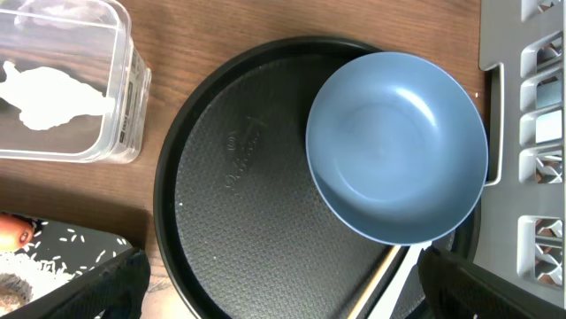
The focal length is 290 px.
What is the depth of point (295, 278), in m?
0.310
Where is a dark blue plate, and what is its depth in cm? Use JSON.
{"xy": [398, 146], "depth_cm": 34.3}
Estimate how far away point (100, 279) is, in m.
0.071
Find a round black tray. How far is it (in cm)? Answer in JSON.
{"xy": [248, 195], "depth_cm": 31.5}
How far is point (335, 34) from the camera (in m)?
0.357
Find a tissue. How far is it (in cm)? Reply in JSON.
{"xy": [53, 89], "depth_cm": 27.6}
